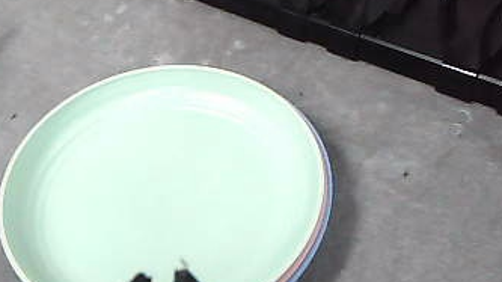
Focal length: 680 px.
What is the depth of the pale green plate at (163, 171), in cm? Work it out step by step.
Real size: about 20.5 cm
Edges: (3, 242), (328, 159)
Size in the image = sqrt((328 - 3)^2 + (242 - 159)^2) = 335 px
Depth = focal length * real size / size in the image = 680 * 20.5 / 335 = 41.6 cm
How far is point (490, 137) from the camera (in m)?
0.420
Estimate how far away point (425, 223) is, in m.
0.396
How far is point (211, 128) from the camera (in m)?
0.473
